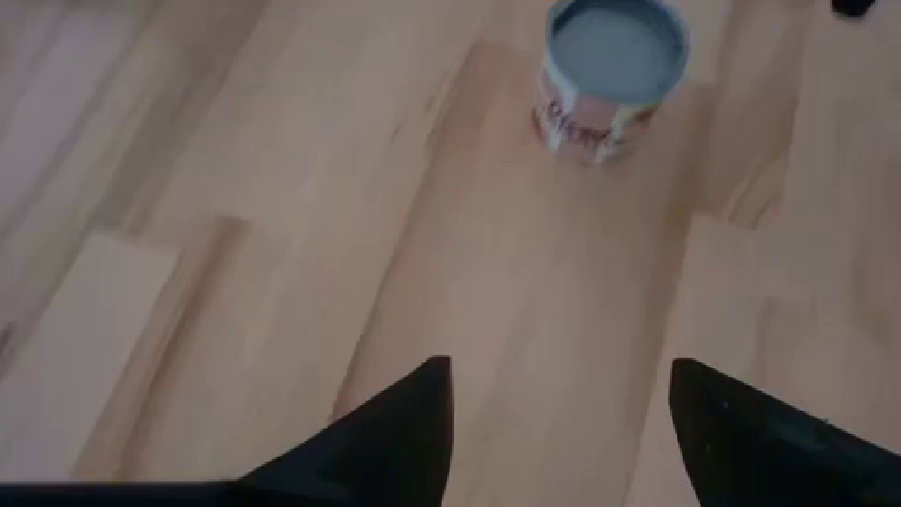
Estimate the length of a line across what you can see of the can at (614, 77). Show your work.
Actual size: about 6.0 cm
Edge pixels: (541, 65), (673, 87)
Size in pixels = sqrt((673 - 541)^2 + (87 - 65)^2) = 134 px
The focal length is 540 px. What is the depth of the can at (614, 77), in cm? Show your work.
Depth = focal length * actual size / size in pixels = 540 * 6.0 / 134 = 24.2 cm
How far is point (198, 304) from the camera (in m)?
0.245
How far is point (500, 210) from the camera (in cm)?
27.3
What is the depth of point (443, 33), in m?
0.294
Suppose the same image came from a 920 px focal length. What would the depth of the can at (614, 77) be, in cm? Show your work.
Depth = focal length * actual size / size in pixels = 920 * 6.0 / 134 = 41.2 cm
